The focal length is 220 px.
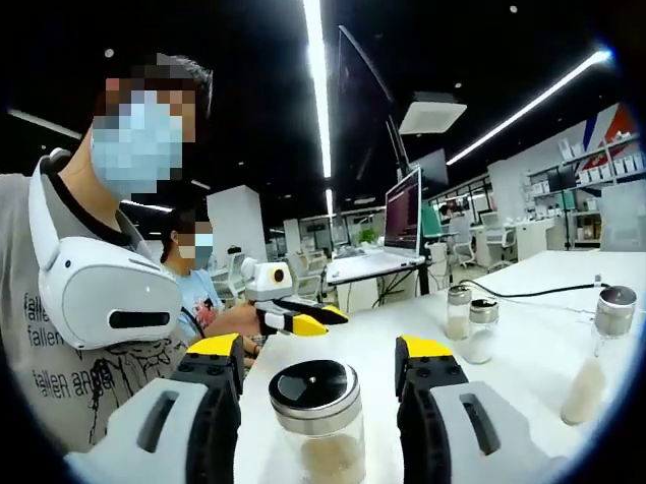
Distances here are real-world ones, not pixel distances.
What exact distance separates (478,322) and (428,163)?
6.025 feet

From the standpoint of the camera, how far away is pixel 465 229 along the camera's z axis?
7.448 ft

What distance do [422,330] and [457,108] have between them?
3187 millimetres

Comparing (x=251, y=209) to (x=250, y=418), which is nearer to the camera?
(x=250, y=418)

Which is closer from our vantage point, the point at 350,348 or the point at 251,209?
the point at 350,348

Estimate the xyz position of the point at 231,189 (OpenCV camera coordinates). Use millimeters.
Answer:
(-2204, -1264, 4737)

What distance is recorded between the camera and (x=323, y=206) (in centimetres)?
531.4

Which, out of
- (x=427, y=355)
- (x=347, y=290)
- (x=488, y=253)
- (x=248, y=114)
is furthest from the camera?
(x=488, y=253)

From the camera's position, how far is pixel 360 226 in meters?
4.97

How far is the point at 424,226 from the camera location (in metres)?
1.73

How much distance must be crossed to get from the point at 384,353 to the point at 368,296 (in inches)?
69.95

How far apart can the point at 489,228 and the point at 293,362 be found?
3776 mm

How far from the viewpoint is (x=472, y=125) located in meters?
2.79

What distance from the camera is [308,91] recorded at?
2168 millimetres

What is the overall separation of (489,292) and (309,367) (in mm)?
567

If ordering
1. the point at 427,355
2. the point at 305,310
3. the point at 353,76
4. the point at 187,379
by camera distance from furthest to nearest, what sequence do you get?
1. the point at 353,76
2. the point at 305,310
3. the point at 427,355
4. the point at 187,379

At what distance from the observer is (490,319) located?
0.679 ft

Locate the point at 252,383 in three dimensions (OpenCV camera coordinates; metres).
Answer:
(-0.112, 0.228, 0.276)

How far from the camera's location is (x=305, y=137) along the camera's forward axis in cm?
332.7

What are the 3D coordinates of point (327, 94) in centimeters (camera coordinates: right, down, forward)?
(5.0, -165.4, 198.5)

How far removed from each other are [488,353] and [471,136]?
4.52 m

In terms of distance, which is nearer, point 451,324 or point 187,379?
point 187,379

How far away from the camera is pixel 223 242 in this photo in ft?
15.27
